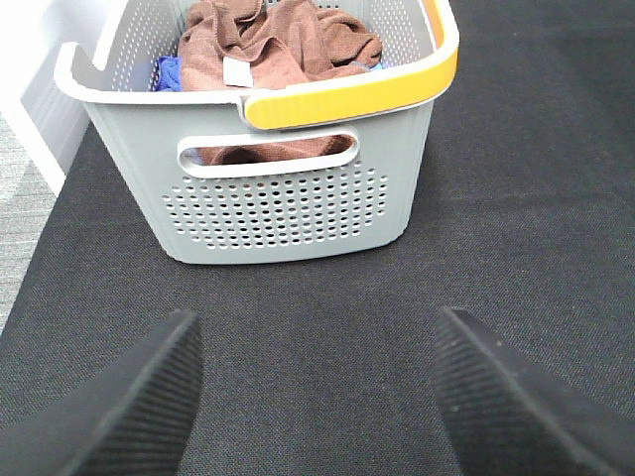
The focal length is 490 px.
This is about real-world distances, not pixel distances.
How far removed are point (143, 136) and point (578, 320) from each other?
0.355m

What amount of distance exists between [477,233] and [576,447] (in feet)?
1.331

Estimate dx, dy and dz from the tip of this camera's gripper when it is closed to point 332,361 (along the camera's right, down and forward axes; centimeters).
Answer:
(1.3, 8.1, 26.0)

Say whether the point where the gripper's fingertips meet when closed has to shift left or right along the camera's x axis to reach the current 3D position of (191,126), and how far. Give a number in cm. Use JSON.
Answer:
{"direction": "left", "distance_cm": 7.7}

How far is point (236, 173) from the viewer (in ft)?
1.107

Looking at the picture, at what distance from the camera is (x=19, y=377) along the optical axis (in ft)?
1.259

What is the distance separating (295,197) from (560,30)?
519 millimetres

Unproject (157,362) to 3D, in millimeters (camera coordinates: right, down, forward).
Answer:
(-30, 27, 92)

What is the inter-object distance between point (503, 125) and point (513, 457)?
0.521m

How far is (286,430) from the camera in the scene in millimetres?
348

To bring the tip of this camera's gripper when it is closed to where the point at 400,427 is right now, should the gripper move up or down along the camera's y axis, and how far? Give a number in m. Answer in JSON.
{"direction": "down", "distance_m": 0.117}

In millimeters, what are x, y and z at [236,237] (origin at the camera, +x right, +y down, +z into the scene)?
(-66, 18, 405)

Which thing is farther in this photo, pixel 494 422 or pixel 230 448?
pixel 230 448

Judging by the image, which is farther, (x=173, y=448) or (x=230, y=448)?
(x=230, y=448)

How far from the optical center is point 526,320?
0.395 meters

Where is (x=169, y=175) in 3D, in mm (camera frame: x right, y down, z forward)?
(-103, -29, 344)

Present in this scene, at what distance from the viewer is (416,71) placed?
0.296 meters

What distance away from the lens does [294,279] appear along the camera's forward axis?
1.417 feet

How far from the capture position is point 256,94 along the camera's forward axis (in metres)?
0.282

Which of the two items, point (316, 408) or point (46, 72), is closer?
point (316, 408)

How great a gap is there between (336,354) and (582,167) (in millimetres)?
323

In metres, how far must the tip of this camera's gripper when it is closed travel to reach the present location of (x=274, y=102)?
0.190

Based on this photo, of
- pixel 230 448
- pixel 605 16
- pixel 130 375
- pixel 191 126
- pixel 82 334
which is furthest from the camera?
pixel 605 16

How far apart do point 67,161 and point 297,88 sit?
0.459m

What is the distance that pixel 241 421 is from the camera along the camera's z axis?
35.4 cm

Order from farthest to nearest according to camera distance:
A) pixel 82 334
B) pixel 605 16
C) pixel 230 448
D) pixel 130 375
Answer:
pixel 605 16, pixel 82 334, pixel 230 448, pixel 130 375

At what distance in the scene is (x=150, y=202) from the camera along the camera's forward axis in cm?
37.3
